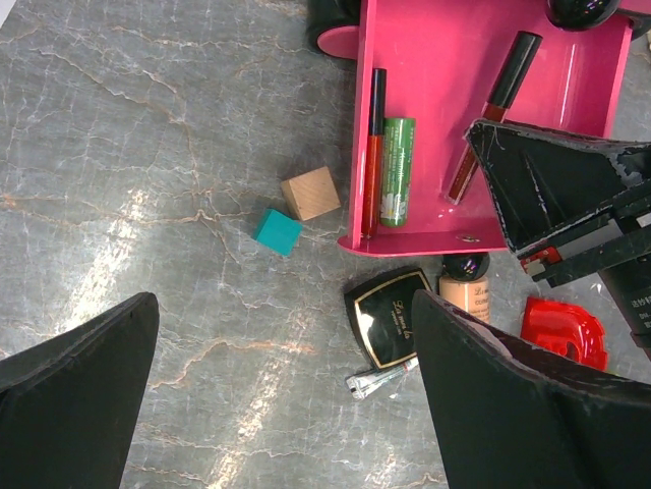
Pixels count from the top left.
Q: I need to center on the green tube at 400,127. Shift left or right?
A: right
Q: Does the extended centerline of the gripper come within 2 inches of the pink tray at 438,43? Yes or no?
A: no
Q: Estimate the left/right move needed to align the gripper with the black cap at 378,73.
A: 2.2 inches right
Q: From the fingertips, how far forward (along the gripper axis) is the pink tray?
A: roughly 7.4 inches
